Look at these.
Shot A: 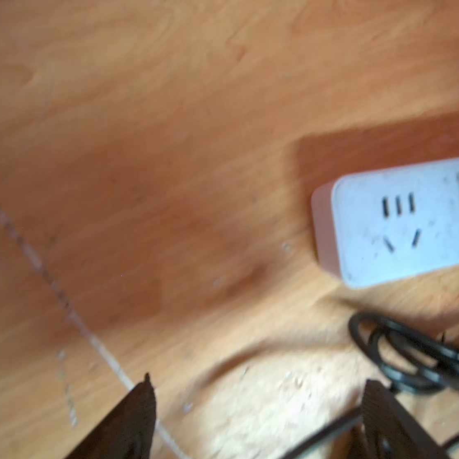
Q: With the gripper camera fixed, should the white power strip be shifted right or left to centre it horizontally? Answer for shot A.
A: Left
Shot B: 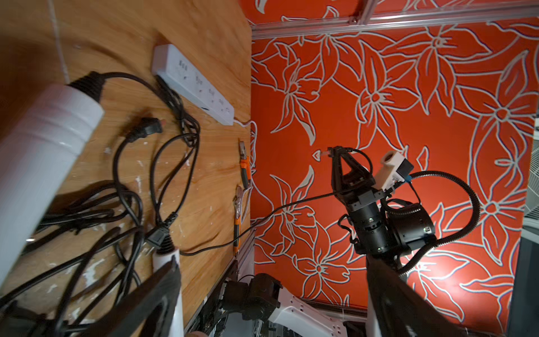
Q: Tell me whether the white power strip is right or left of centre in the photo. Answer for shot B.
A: Left
